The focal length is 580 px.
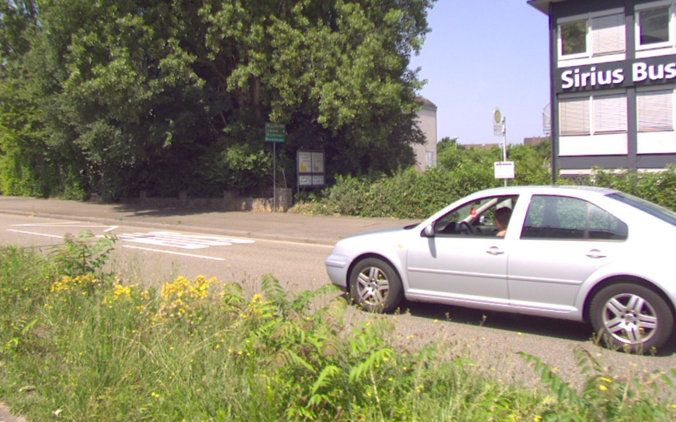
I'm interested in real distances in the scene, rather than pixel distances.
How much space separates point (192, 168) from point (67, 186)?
35.4ft

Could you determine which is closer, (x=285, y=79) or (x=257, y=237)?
(x=257, y=237)

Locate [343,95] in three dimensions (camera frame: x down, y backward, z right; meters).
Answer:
(-3.68, -18.87, 0.17)

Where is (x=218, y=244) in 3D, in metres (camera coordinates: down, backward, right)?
(0.77, -13.66, -2.84)

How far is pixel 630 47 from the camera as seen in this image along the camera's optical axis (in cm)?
2598

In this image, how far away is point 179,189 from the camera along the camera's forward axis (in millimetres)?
24480

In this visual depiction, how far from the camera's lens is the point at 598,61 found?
26.8 meters

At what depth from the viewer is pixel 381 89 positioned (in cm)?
1960

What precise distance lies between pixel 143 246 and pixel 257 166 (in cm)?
941

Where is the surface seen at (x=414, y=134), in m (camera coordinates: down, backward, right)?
(-2.79, -21.72, 2.80)

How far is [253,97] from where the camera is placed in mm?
23117

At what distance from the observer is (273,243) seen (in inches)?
553

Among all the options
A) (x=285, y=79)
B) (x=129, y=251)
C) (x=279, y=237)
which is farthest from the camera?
(x=285, y=79)

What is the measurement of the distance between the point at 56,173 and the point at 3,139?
4.68 m

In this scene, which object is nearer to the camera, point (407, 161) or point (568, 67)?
point (407, 161)

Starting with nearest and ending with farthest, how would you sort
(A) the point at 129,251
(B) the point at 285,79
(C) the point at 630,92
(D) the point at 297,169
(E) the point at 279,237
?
(A) the point at 129,251 < (E) the point at 279,237 < (B) the point at 285,79 < (D) the point at 297,169 < (C) the point at 630,92

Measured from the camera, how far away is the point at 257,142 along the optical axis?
21.9 metres

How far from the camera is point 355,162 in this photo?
69.6 feet

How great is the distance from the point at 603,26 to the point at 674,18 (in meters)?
2.76

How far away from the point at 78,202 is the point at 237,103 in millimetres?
11572

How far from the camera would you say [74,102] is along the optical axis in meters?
21.9

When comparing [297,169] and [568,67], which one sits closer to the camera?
[297,169]

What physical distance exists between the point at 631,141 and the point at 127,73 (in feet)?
69.8
